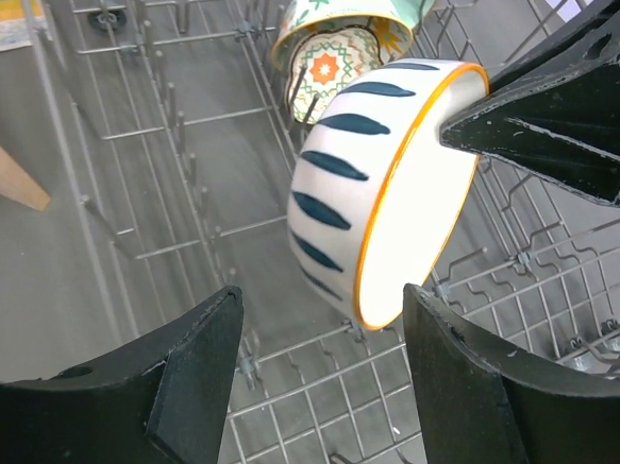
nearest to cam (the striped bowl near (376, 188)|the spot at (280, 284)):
the striped bowl near (376, 188)
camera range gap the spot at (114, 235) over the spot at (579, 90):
0.22 metres
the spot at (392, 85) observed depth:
0.13 metres
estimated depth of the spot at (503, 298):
0.40 metres
